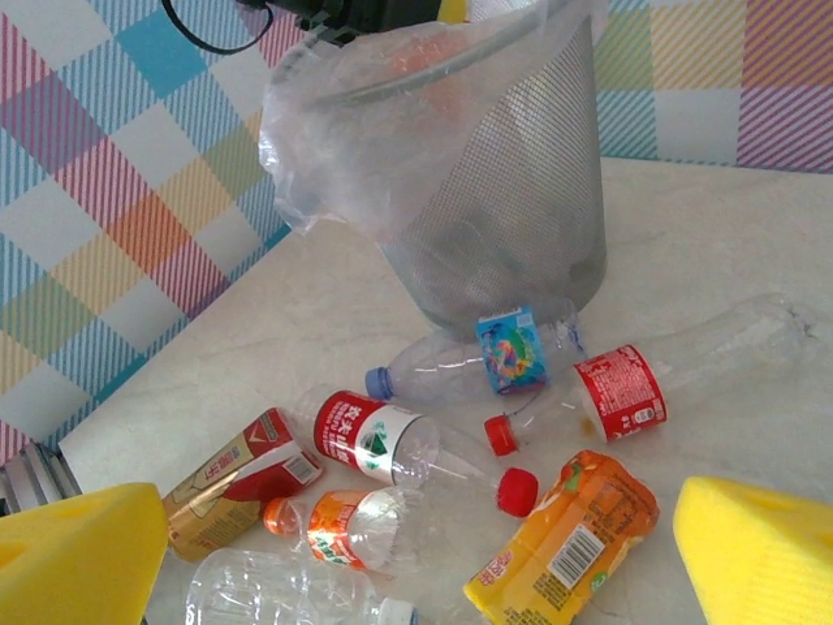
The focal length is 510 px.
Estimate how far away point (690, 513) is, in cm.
8.9
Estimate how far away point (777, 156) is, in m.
0.535
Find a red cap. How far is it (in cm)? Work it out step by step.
Pixel: (517, 490)
Endpoints: (510, 515), (524, 470)
Span in the image = √((524 − 510)² + (515 − 470)²) = 47 px
True span ≈ 3.2 cm
Depth = focal length × true span / span in the image = 510 × 3.2 / 47 = 34.7 cm
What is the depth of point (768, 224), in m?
0.482
